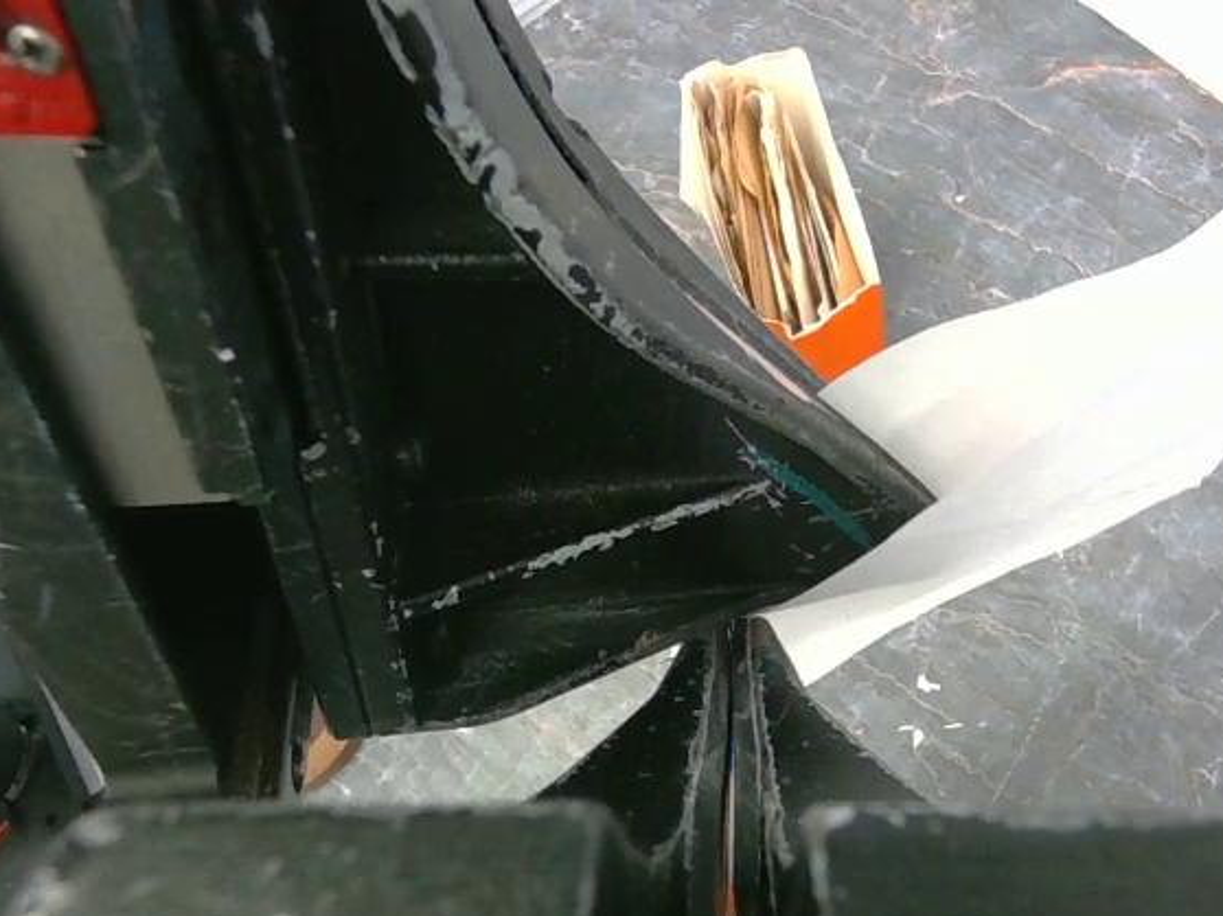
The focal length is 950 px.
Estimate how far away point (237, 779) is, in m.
0.094
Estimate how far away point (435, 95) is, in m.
0.064
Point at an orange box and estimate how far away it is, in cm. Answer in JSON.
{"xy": [737, 152], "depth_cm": 41.3}
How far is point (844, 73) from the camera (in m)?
0.579
